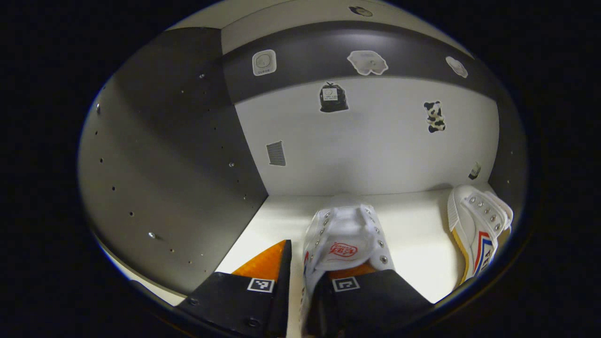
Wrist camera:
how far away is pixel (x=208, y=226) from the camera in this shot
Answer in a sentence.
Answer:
The camera is 5.7 inches from pixel (x=208, y=226).
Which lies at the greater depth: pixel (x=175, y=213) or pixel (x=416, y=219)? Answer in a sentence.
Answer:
Pixel (x=416, y=219), it's more distant.
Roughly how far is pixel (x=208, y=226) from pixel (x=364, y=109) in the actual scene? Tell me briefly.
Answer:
9.5 inches
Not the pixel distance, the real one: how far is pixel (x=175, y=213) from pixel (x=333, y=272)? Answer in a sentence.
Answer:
I'd say 6.0 inches.
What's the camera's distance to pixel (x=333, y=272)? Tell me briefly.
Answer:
3.2 inches.
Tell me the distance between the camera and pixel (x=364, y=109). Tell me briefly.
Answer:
5.9 inches or so.
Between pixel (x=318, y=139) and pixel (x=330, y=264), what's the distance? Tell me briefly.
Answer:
Roughly 6.3 inches in a straight line.
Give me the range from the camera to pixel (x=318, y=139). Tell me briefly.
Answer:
Around 7.4 inches.
